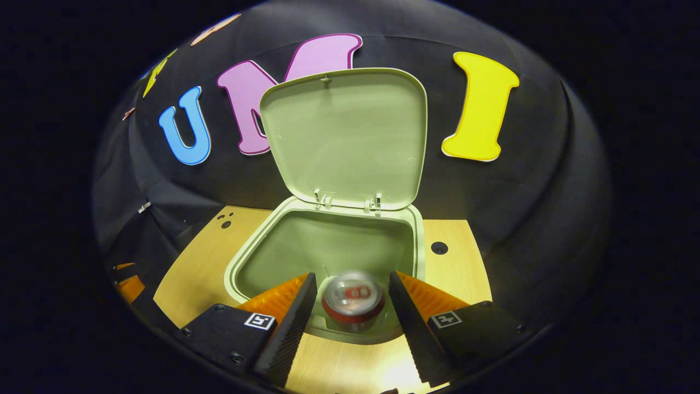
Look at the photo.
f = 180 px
Is the gap between the camera and the spot at pixel [457, 310] smaller than 27 mm? Write 1 for yes and 0 for no. Answer: 0
How much distance separates the camera from the spot at pixel [427, 278]? Reply in plain English. Answer: 386 mm.
Along the viewing direction, how far away is the spot at pixel [239, 223]? Reply in plain English. Answer: Maybe 623 mm.
Tell me how far into the scene the spot at pixel [495, 194] sits, measured from the camera. Reply in plain English. Answer: About 383 mm.
